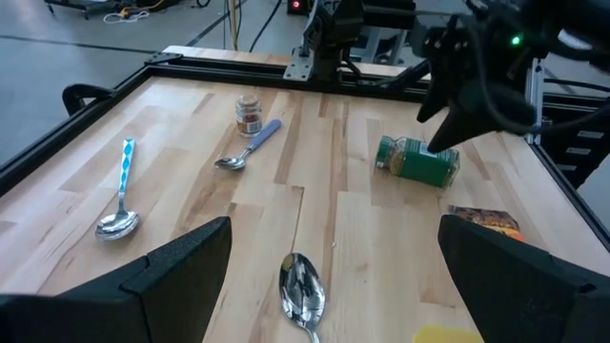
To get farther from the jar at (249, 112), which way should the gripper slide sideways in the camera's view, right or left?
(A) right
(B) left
A
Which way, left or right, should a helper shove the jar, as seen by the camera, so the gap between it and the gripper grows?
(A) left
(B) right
A
